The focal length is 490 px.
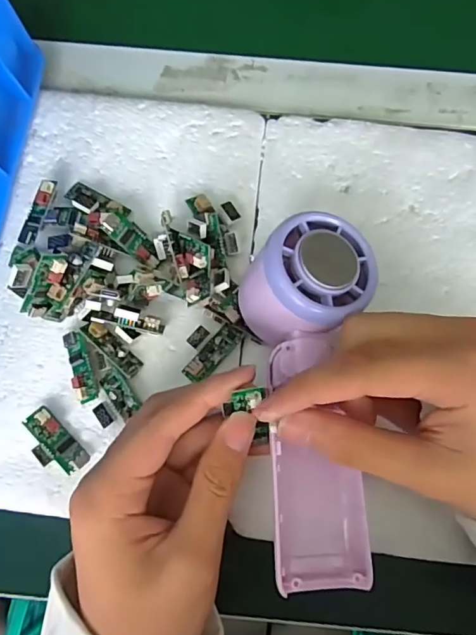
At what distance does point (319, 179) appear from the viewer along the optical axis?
297 mm

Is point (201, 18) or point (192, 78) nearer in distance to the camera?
point (192, 78)

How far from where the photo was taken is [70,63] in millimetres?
323

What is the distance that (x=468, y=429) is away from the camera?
0.621 ft

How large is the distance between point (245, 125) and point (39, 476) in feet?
0.78

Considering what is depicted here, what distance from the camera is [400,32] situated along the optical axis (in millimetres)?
743

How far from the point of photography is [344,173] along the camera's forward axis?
0.976 ft

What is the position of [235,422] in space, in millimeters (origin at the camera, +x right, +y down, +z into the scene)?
(-1, 47, 220)

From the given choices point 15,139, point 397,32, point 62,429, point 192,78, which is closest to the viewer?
point 62,429

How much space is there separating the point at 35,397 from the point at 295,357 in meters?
0.15

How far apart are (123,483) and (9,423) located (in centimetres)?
10.6

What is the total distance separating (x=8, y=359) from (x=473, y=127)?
320 millimetres

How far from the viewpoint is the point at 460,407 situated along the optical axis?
187 mm

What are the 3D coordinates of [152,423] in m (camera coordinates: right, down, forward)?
(-0.036, 0.045, 0.209)

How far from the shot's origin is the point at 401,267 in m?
0.29

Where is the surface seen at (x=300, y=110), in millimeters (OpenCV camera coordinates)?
(42, -137, 319)

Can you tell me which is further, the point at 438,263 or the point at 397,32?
the point at 397,32

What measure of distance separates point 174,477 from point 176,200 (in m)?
0.16

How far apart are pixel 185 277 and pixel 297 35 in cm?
71.6

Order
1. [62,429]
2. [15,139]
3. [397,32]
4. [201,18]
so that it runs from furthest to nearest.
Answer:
[201,18]
[397,32]
[15,139]
[62,429]

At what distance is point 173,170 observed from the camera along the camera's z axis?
0.30 metres

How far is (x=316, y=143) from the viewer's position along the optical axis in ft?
0.98

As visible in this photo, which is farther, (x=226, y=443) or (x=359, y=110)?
(x=359, y=110)
